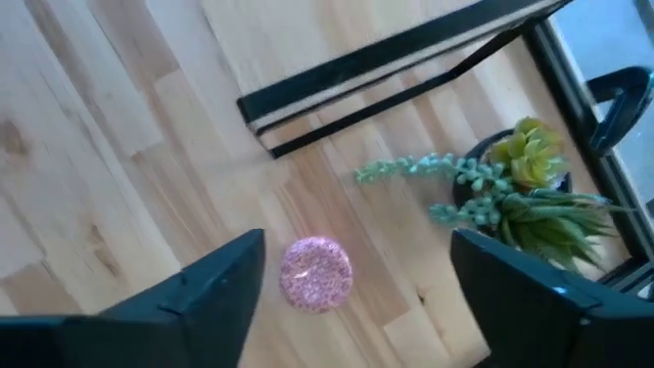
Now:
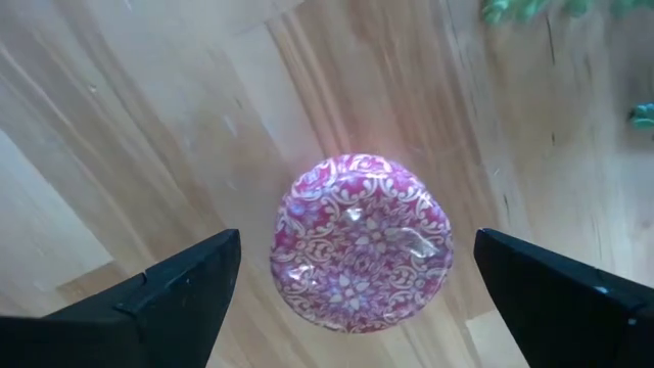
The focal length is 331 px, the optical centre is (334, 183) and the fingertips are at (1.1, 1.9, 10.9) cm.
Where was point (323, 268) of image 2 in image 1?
[300, 280]
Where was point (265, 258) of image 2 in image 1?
[276, 279]
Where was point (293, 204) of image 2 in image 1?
[287, 255]
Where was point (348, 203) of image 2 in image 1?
[308, 252]
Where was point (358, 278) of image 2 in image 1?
[314, 284]
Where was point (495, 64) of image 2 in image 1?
[366, 198]
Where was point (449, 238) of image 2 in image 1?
[348, 264]
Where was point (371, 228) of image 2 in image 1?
[317, 262]
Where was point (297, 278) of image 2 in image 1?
[290, 286]
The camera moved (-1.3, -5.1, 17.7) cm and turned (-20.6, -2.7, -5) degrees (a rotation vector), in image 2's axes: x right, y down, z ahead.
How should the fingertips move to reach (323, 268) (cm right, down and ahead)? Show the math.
Match in image 1: (300, 280)
Lens distortion: small
With the camera's turn undone = (300, 280) rotated by (20.6, 2.7, 5) degrees = (314, 156)
Disparity in y = 156 - 268 = -112 px
Pixels from centre = 156 - 183 = -27 px
Depth = (focal length × move down - pixels from centre × move ahead) / disparity = (331 × (-5.1) - (-27) × 17.7) / (-112) = (-1688.1 - (-477.9)) / (-112) = -1210.2 / (-112) = 10.8 cm
Right of the camera = (x - centre x) × depth / focal length = (323 - 334) × 10.8 / 331 = -0.4 cm
Down from the camera = (y - centre y) × depth / focal length = (268 - 183) × 10.8 / 331 = 2.8 cm
Offset = (right, down, depth) - fingertips = (-0.4, 2.8, 10.8) - (1.1, 1.9, 10.9) = (-1.5, 0.9, -0.1) cm
Is that point where the fingertips would close? yes
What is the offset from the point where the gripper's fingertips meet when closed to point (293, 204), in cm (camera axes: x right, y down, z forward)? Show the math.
Match in image 1: (287, 255)
Lens distortion: small
With the camera's turn undone = (287, 255) rotated by (20.6, 2.7, 5) degrees = (303, 131)
Disparity in y = 131 - 204 = -73 px
Pixels from centre = 131 - 183 = -52 px
Depth = (focal length × move down - pixels from centre × move ahead) / disparity = (331 × (-5.1) - (-52) × 17.7) / (-73) = (-1688.1 - (-920.4)) / (-73) = -767.7 / (-73) = 10.5 cm
Right of the camera = (x - centre x) × depth / focal length = (293 - 334) × 10.5 / 331 = -1.3 cm
Down from the camera = (y - centre y) × depth / focal length = (204 - 183) × 10.5 / 331 = 0.7 cm
Offset = (right, down, depth) - fingertips = (-1.3, 0.7, 10.5) - (1.1, 1.9, 10.9) = (-2.4, -1.2, -0.4) cm
Is that point where the fingertips would close? maybe
